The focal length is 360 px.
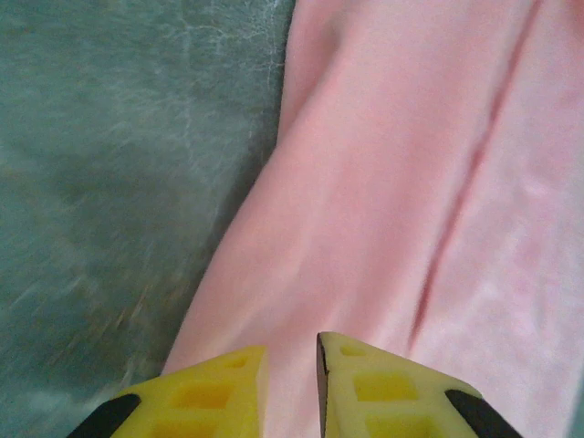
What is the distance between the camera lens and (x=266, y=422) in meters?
0.115

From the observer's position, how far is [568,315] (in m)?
0.191

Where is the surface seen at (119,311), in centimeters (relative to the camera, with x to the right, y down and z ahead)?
(-4.8, 2.6, 10.2)

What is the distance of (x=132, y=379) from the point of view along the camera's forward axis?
105mm

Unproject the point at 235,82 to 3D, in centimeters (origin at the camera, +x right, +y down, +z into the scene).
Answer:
(-1.6, -4.2, 10.9)

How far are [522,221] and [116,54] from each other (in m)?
0.179

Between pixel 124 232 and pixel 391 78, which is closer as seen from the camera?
pixel 124 232

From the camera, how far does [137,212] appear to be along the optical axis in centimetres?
10.1

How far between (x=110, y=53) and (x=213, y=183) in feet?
0.144

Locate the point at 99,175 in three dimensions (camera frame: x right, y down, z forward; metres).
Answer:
(-0.051, -0.012, 0.097)

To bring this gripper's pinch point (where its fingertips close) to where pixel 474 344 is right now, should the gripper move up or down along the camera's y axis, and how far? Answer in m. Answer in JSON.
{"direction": "down", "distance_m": 0.019}

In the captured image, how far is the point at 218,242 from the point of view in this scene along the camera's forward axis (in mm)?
111

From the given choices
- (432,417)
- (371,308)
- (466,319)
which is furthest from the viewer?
(466,319)

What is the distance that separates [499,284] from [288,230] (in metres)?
0.114

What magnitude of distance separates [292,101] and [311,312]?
0.069 m

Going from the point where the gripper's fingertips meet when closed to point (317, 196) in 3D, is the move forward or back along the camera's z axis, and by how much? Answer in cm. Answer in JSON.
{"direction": "forward", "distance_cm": 2.6}

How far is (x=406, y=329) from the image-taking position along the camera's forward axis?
5.40 inches

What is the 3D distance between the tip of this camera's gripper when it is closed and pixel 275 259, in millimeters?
30

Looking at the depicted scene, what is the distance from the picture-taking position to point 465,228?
0.153m

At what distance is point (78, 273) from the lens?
0.317 feet

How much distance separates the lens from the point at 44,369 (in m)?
0.096

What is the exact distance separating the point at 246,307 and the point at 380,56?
99mm

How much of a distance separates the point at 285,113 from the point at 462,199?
0.285ft

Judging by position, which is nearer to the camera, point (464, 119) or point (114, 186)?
point (114, 186)

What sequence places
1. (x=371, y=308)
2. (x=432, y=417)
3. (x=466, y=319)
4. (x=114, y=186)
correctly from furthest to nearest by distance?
(x=466, y=319), (x=371, y=308), (x=114, y=186), (x=432, y=417)

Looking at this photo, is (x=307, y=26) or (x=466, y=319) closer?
(x=307, y=26)

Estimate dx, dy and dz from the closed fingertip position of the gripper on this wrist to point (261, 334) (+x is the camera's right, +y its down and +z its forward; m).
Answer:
(-0.009, 0.001, 0.019)
